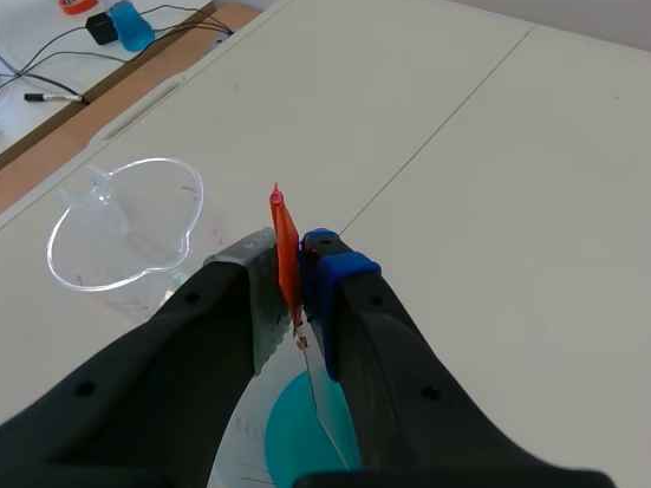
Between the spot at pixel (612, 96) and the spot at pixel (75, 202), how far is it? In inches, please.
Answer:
About 15.5 inches.
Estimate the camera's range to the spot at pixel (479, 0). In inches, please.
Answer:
About 23.2 inches.
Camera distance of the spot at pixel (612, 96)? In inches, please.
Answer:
About 13.8 inches.
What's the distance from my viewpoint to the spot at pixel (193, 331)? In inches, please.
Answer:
About 3.2 inches.
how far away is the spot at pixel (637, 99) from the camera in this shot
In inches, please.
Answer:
About 13.5 inches.
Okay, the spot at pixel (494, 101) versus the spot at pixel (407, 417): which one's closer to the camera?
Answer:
The spot at pixel (407, 417).
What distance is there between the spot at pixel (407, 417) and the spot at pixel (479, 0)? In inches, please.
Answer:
About 25.9 inches.
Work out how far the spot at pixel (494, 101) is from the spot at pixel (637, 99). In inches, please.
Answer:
About 4.2 inches.
